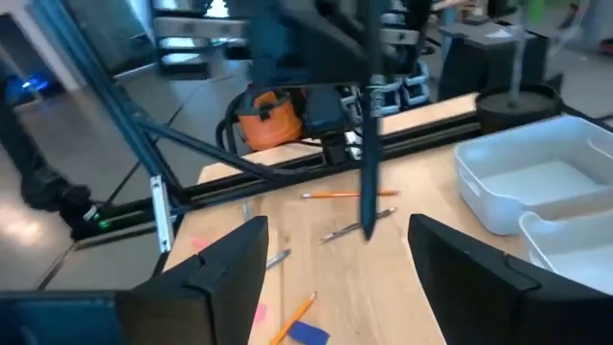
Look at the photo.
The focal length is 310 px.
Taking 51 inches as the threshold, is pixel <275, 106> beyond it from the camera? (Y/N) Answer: Y
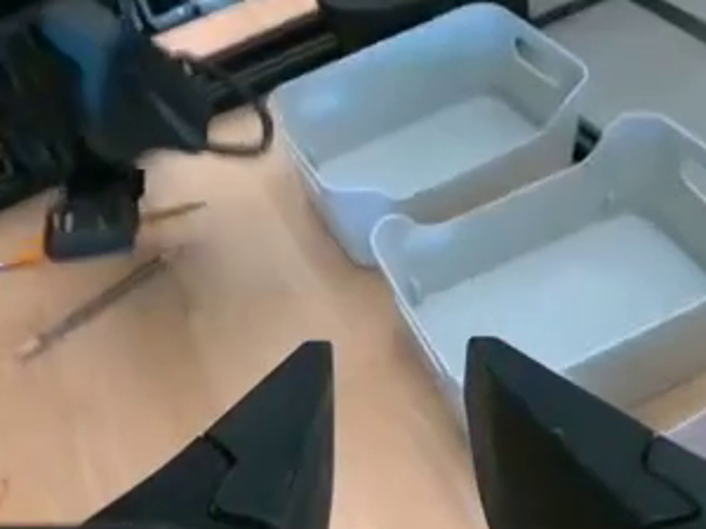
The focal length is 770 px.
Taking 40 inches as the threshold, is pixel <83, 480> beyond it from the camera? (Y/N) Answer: N
